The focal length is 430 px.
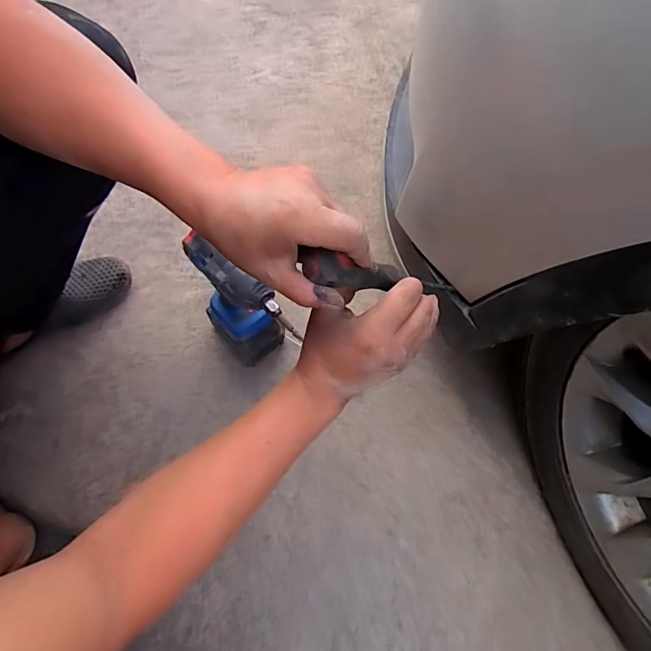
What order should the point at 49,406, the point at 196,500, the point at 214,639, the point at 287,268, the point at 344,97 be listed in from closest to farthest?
the point at 287,268
the point at 196,500
the point at 214,639
the point at 49,406
the point at 344,97

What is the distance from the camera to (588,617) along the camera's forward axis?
27.50 inches

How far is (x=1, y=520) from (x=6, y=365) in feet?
0.844

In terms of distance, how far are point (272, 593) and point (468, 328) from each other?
1.578 ft

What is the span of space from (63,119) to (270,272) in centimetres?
19.2

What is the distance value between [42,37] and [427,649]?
856 millimetres

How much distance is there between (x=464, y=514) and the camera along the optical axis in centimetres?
71.9

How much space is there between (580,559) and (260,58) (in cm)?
121.0

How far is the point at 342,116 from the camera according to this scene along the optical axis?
1009mm

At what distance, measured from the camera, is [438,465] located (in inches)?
29.50

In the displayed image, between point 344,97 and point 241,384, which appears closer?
point 241,384

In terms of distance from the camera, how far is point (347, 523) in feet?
2.271

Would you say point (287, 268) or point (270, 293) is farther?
point (270, 293)

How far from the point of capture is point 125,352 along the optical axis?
2.425ft

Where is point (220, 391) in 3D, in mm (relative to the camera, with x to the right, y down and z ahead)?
(-179, 113, 737)

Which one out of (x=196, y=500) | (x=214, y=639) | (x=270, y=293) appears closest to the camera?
(x=196, y=500)

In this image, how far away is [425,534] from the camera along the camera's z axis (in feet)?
2.294

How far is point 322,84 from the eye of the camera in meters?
1.038

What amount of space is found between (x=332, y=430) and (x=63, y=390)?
0.442 meters

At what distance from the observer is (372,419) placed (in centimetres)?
75.8

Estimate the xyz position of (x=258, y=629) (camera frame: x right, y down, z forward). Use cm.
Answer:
(-9.6, 43.6, 62.5)

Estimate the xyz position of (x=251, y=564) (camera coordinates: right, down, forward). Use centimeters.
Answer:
(-11.1, 35.7, 64.9)

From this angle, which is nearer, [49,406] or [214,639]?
[214,639]
